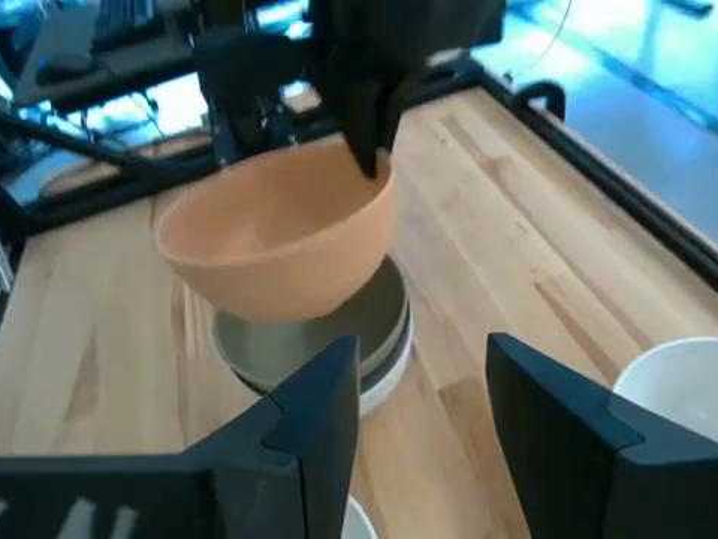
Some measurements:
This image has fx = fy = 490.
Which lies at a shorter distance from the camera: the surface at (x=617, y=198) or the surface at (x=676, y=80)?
the surface at (x=617, y=198)
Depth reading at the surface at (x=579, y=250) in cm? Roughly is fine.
50 cm
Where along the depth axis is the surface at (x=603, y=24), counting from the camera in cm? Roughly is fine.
269 cm
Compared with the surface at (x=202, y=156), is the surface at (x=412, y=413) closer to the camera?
yes
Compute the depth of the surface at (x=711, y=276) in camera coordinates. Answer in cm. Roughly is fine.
44 cm
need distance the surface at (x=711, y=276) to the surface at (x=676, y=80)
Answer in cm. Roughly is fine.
225 cm
